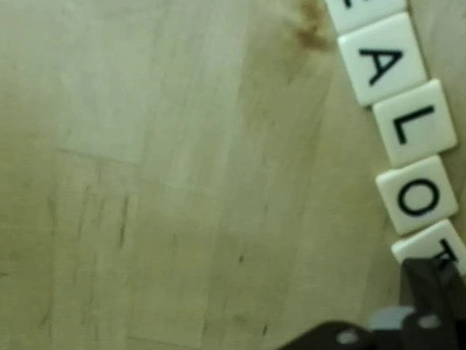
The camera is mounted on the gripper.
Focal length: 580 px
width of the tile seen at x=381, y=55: 2 cm
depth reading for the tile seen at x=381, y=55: 15 cm
